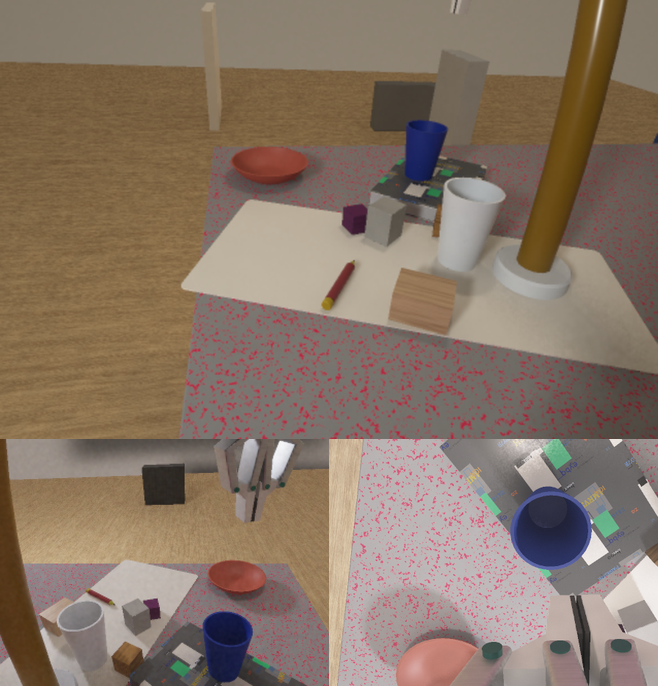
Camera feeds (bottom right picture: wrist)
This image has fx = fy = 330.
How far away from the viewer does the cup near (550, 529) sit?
13.6 inches
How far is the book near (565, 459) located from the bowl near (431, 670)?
13.0 inches
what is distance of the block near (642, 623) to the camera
14.1 inches
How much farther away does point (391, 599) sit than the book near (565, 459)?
4.5 inches
